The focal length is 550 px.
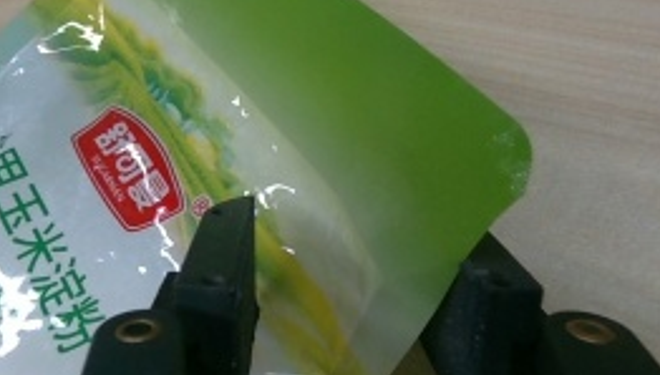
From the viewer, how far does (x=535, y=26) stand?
14.1 centimetres

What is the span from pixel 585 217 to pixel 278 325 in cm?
7.0

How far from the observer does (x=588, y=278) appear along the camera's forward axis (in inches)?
4.57

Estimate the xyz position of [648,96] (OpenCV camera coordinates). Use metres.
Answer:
(0.070, -0.020, 0.127)

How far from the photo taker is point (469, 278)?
3.08 inches

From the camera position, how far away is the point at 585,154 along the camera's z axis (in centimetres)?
12.6

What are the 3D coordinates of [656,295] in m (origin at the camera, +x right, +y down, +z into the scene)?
(0.064, 0.021, 0.112)

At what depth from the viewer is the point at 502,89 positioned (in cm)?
13.7

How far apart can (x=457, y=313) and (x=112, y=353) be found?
1.90 inches

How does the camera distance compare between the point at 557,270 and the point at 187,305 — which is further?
the point at 557,270

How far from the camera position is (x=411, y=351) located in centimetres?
11.9

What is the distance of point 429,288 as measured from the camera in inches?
3.44

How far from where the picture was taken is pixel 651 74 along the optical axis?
129 mm

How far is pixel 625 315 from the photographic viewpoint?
0.112m

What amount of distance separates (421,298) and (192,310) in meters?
0.037

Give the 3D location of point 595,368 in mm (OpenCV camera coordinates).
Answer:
(30, 21, 65)

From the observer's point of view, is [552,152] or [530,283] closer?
[530,283]

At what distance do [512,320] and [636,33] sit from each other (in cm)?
9.3

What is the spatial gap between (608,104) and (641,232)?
0.100ft
